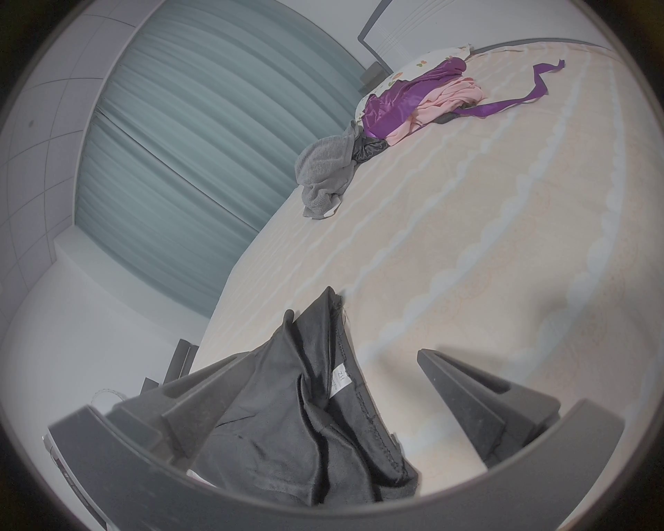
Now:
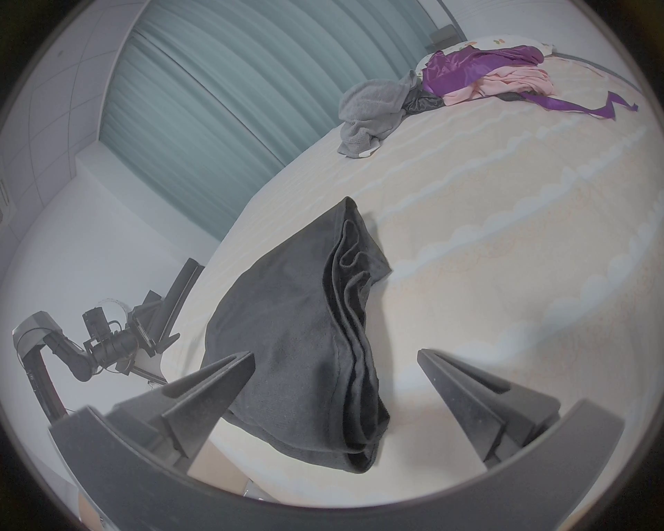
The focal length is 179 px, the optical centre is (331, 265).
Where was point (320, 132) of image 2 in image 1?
[282, 193]
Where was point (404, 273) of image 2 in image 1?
[395, 335]
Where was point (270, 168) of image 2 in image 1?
[245, 236]
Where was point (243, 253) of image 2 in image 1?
[234, 332]
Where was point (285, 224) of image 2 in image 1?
[270, 298]
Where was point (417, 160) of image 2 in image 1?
[378, 211]
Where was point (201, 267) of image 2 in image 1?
[195, 346]
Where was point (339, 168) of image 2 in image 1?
[308, 231]
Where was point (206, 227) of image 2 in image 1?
[192, 305]
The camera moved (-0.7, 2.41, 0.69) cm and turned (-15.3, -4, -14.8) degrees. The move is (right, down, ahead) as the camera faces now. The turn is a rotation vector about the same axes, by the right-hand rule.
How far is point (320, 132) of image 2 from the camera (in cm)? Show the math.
Match in image 1: (282, 193)
Lens distortion: too large to triangulate
Depth ≈ 126.3 cm
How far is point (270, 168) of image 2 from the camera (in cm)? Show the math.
Match in image 1: (245, 236)
Lens distortion: too large to triangulate
Depth ≈ 152.5 cm
